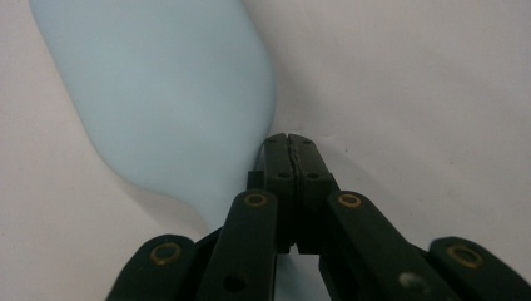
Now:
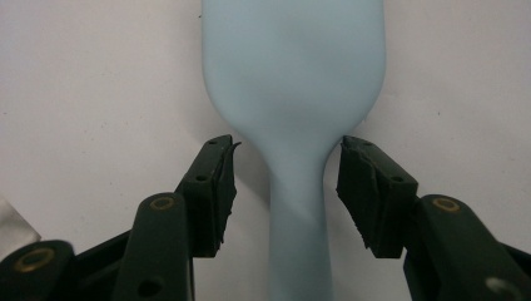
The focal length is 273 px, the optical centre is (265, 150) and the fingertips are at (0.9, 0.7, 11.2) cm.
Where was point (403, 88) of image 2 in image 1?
[309, 123]
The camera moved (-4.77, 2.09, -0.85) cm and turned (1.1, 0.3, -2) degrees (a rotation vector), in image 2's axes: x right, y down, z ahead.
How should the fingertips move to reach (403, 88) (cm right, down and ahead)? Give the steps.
Match in image 1: (309, 123)
Lens distortion: small
Without the rotation = (309, 123) rotated by (-1.1, -0.3, 2) degrees = (308, 130)
Shift in x = 308 - 403 = -95 px
Pixels from centre = 308 - 265 = 43 px
Depth = (focal length * move right - pixels from centre * move ahead) / shift = (273 * (-4.77) - 43 * (-0.85)) / (-95) = (-1302.21 - (-36.55)) / (-95) = -1265.66 / (-95) = 13.3 cm
Right of the camera = (x - centre x) * depth / focal length = (403 - 265) * 13.3 / 273 = 6.7 cm
Down from the camera = (y - centre y) * depth / focal length = (88 - 150) * 13.3 / 273 = -3.0 cm
Offset = (right, down, depth) - fingertips = (6.7, -3.0, 13.3) - (0.9, 0.7, 11.2) = (5.8, -3.7, 2.1) cm
Between the fingers? no
